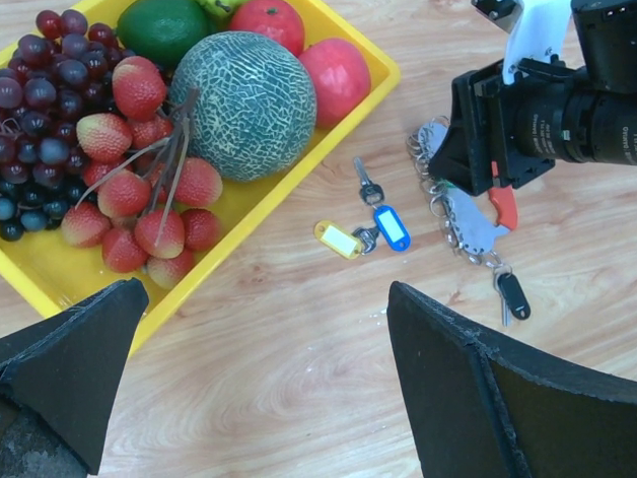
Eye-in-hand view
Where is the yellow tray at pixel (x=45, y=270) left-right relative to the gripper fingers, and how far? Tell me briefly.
17.9 centimeters to the left, approximately.
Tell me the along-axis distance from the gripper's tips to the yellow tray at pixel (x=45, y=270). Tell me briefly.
The yellow tray at pixel (x=45, y=270): 12.4 centimeters.
